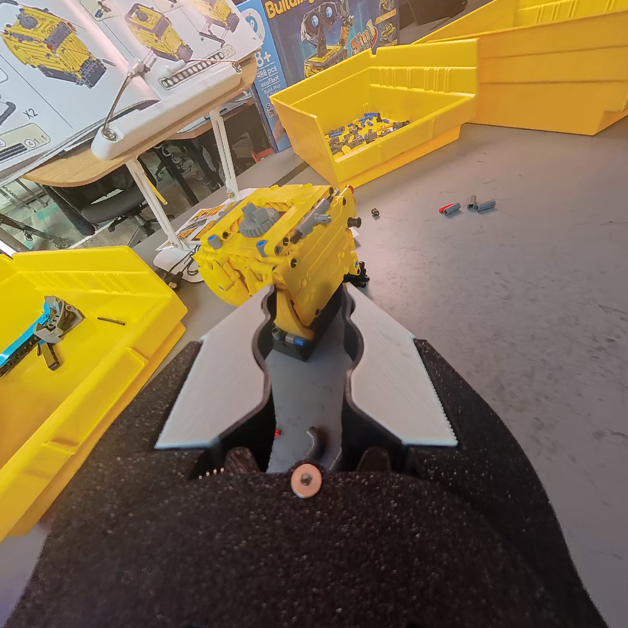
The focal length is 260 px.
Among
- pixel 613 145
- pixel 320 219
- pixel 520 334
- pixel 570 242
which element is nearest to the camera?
pixel 320 219

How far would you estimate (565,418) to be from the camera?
0.474 feet

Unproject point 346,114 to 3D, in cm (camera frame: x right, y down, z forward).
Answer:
(6.8, -41.4, 54.7)

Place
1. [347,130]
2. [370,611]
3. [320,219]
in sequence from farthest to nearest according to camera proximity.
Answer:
[347,130] > [320,219] > [370,611]

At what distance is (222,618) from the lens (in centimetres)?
3.7

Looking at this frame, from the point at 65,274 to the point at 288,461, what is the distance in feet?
1.106

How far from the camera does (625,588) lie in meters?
0.105

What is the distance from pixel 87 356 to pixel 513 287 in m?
0.438

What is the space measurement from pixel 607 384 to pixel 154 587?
218mm

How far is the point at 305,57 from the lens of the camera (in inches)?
19.97

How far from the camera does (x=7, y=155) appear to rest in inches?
8.03

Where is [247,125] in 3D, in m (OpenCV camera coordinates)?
(-0.529, -1.507, 2.106)

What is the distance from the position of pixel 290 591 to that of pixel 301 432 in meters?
0.150

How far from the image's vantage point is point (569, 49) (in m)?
0.264

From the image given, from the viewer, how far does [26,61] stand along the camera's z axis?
8.26 inches

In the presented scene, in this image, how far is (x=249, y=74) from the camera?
0.360 metres

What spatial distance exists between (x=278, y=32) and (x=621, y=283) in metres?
0.629

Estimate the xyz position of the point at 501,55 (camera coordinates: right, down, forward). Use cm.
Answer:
(22.3, -30.7, 31.3)

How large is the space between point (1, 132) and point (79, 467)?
26.8cm

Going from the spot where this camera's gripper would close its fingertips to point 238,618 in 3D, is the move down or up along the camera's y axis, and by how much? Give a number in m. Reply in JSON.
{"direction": "down", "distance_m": 0.057}

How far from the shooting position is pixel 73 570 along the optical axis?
0.044m

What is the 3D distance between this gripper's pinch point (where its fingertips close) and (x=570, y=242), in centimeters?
22.2

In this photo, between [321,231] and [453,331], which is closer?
[321,231]

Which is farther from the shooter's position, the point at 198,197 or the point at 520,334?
the point at 198,197

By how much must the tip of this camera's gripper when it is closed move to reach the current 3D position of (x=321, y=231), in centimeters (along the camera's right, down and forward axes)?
(0.5, -3.8, 1.5)

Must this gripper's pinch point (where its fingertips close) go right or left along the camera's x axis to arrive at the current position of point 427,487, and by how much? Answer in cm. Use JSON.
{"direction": "right", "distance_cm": 2.2}
